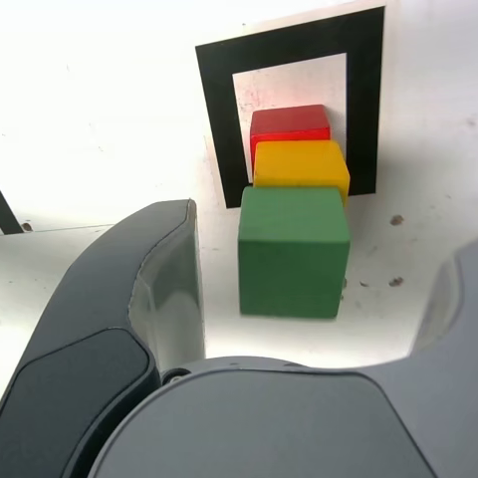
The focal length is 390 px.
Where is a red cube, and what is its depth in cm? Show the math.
Pixel: (295, 123)
Edges: (250, 140), (329, 131)
Size in the image = √((329 - 250)² + (140 - 131)²) = 80 px
Real size ≈ 3.9 cm
Distance = focal length · real size / size in the image = 390 · 3.9 / 80 = 19.0 cm
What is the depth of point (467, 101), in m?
0.210
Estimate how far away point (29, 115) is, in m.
0.256
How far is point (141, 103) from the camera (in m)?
0.239
